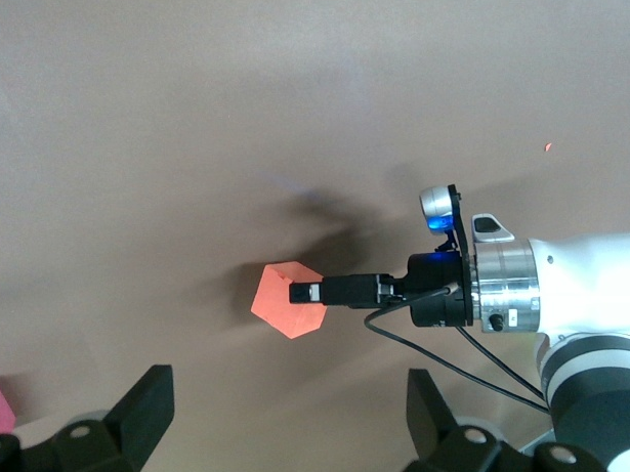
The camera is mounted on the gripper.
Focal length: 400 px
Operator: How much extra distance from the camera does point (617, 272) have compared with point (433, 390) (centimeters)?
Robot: 17.3 centimeters
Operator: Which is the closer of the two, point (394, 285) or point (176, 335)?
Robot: Point (394, 285)
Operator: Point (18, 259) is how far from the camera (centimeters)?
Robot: 37.3 centimeters
